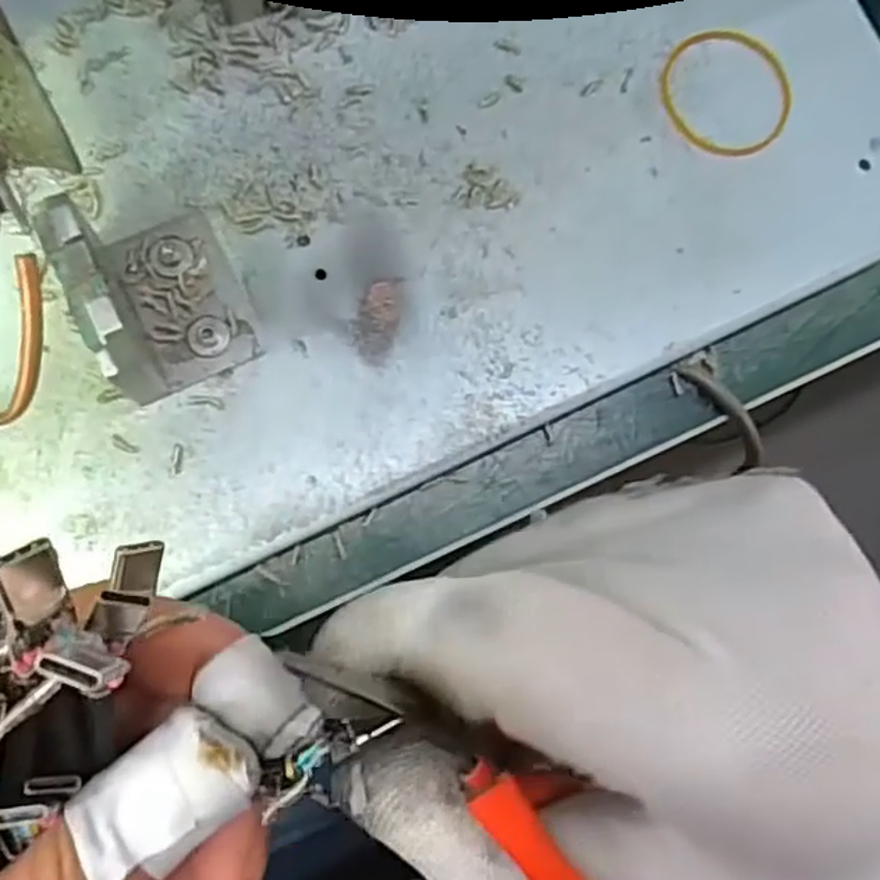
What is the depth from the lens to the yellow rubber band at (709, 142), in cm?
27.8
